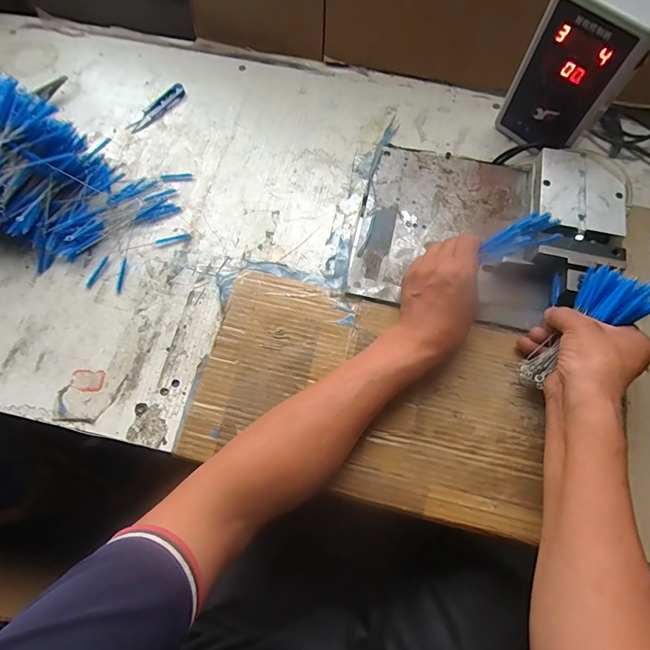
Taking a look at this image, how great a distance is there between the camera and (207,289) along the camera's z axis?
0.47 metres

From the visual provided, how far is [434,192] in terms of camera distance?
0.49 metres

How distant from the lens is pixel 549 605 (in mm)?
281

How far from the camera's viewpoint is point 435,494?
38.4 centimetres

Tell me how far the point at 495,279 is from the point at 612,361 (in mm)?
161

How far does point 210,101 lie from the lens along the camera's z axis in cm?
57.6

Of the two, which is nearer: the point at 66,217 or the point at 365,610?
the point at 365,610

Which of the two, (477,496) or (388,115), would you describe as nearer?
(477,496)

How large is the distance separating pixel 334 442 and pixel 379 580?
0.709 ft

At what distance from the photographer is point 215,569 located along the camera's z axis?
30.6cm

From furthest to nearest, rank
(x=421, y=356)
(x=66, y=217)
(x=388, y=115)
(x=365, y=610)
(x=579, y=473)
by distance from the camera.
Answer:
(x=388, y=115) → (x=66, y=217) → (x=365, y=610) → (x=421, y=356) → (x=579, y=473)

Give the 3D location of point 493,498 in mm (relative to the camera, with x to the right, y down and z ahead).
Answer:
(169, 174, 383)

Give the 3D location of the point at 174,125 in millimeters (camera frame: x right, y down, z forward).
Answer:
(-222, -294, 558)

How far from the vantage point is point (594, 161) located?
1.496 ft

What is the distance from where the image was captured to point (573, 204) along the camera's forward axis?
0.44 meters

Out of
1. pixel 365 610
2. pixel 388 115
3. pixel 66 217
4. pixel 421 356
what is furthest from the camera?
pixel 388 115

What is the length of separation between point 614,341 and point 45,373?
1.920ft

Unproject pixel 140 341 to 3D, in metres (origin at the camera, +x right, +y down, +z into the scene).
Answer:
(-0.214, 0.018, 0.448)

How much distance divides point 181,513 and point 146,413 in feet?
0.49

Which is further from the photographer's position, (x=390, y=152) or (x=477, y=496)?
(x=390, y=152)

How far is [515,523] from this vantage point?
1.229ft

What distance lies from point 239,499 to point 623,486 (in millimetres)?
297

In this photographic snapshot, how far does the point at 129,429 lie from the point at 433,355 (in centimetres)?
33.0
